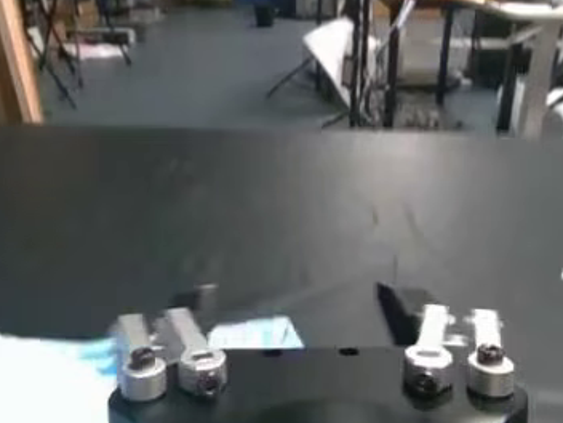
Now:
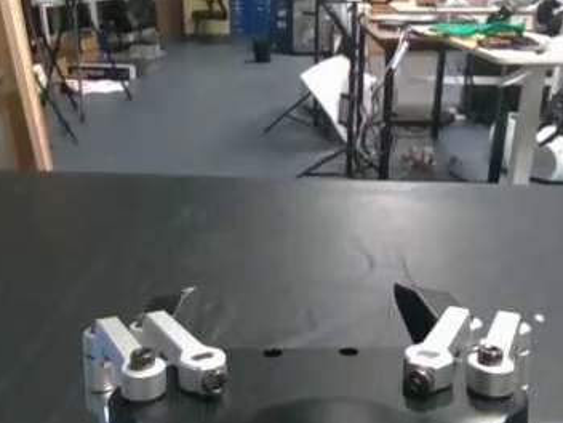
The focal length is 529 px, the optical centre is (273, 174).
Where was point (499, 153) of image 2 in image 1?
[507, 115]
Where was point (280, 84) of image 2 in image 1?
[282, 48]
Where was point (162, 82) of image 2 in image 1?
[162, 47]
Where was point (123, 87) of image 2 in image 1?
[122, 51]
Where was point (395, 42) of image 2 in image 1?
[401, 0]
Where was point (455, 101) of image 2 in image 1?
[461, 65]
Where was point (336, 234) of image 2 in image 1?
[336, 186]
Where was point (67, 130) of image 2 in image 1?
[65, 95]
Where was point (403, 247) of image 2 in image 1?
[410, 200]
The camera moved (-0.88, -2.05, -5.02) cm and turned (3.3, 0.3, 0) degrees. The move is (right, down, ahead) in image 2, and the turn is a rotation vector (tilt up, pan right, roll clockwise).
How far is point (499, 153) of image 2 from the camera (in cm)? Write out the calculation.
In image 1: (507, 115)
Lens distortion: small
Without the rotation = (507, 115) rotated by (-3.3, -0.3, 0) degrees = (503, 146)
Parallax in y = 146 - 153 = -7 px, too small to triangulate
Depth by eye ≈ 226.6 cm
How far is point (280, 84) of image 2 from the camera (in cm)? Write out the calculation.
In image 1: (282, 48)
Lens distortion: small
Without the rotation = (282, 48) rotated by (-3.3, -0.3, 0) degrees = (279, 80)
Parallax in y = 80 - 84 = -4 px, too small to triangulate
Depth by eye ≈ 478.0 cm
